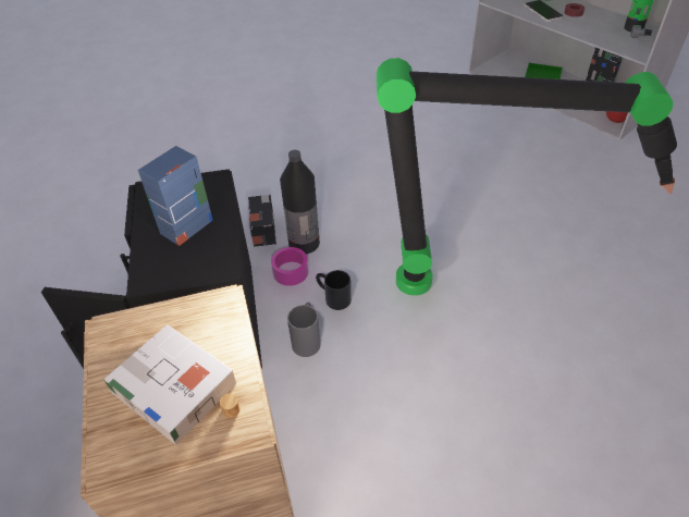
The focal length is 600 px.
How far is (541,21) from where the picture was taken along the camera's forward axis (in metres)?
1.976

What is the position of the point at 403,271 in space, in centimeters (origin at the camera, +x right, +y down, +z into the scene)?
(15.3, 3.4, 154.8)

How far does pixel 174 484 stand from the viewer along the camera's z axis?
31.20 inches

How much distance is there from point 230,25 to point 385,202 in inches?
52.86

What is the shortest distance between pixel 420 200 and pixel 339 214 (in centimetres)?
45.4

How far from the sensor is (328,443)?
1266mm

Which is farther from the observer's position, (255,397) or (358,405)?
(358,405)

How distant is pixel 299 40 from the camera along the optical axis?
2497 millimetres

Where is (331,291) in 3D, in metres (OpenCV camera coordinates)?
(-0.032, 0.080, 1.461)

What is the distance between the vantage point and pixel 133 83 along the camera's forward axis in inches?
90.48

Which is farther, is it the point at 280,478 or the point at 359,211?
the point at 359,211

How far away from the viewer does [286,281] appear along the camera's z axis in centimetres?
155.8

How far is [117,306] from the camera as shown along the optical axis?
1146 millimetres

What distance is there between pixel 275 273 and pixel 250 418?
759mm

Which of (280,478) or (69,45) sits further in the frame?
(69,45)

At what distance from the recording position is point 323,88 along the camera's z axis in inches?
87.95

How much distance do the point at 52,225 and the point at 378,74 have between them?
1138 millimetres
